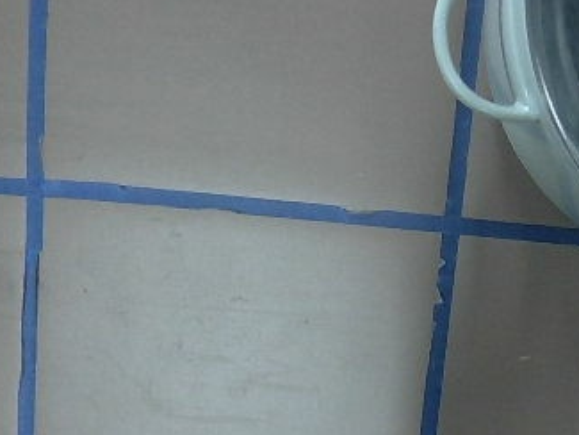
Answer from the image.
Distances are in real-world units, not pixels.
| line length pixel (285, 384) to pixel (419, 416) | 80 mm |
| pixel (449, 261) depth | 467 mm |
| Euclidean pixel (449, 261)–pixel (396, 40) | 126 mm |
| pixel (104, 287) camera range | 494 mm |
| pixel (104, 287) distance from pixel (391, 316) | 166 mm |
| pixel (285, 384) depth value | 485 mm |
